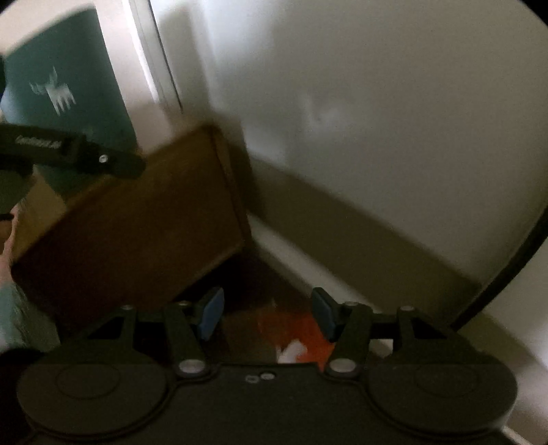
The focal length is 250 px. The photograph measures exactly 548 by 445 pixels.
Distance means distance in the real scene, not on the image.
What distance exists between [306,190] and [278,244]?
232 mm

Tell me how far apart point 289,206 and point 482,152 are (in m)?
0.380

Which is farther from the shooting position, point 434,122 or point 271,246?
point 271,246

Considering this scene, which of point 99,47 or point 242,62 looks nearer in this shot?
point 99,47

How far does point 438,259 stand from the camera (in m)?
0.275

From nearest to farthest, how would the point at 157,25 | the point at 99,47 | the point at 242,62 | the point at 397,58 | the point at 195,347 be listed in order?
the point at 195,347 → the point at 397,58 → the point at 99,47 → the point at 242,62 → the point at 157,25

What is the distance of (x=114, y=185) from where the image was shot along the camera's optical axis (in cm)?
34.5

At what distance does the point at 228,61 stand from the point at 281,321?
59.0cm

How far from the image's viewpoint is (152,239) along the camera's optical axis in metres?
0.443

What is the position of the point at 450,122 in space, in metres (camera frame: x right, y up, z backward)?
(0.163, 0.099, -0.177)

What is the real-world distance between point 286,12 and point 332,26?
7.0 cm

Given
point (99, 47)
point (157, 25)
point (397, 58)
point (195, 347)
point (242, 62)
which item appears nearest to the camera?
point (195, 347)

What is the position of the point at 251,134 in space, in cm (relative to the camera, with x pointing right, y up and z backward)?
(-3.1, 18.5, -46.5)

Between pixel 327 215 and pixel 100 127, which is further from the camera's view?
pixel 327 215

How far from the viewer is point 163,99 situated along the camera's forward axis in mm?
630

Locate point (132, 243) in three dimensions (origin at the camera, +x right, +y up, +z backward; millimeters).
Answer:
(-236, -17, -414)

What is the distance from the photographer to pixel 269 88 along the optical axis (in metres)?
0.347

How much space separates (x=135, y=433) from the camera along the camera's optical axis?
33 mm

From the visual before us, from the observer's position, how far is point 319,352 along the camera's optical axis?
1.828 feet

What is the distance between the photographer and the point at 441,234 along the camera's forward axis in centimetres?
25.5

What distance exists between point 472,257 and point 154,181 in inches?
17.99

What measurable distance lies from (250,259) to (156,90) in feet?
1.798

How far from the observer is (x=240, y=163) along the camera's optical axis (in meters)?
0.577
